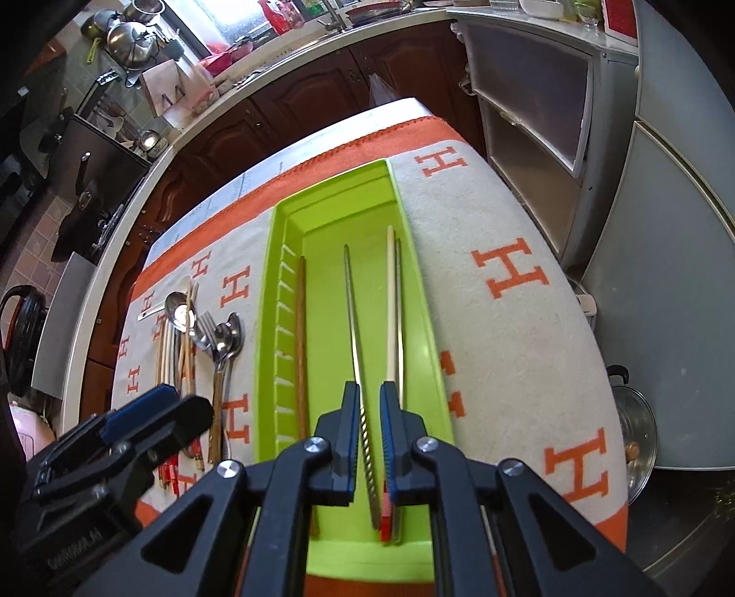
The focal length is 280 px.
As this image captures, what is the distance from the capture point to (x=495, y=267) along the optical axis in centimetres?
19.0

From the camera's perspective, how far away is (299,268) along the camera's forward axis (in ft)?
0.83

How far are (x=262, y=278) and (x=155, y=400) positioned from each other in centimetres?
12.1

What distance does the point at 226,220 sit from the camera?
1.230 feet

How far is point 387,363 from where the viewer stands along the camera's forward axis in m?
0.19

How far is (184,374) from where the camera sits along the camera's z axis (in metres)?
0.28

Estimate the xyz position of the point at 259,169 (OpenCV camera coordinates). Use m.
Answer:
(-0.194, -0.262, 0.423)

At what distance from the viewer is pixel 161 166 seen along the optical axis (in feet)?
2.12

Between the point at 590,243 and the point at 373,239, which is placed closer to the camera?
the point at 373,239

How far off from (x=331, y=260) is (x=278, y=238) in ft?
0.17

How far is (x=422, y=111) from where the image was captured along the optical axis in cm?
32.5

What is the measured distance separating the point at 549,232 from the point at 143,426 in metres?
0.94

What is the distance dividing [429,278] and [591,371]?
0.448 feet

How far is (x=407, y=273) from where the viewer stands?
21.3 centimetres

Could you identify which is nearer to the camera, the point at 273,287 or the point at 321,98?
the point at 273,287

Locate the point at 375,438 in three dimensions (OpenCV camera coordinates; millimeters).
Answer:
(5, 80, 172)

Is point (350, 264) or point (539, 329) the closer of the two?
point (539, 329)

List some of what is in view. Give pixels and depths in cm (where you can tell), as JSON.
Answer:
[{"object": "tray", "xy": [412, 262]}, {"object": "metal chopstick", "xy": [352, 323], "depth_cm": 20.9}]
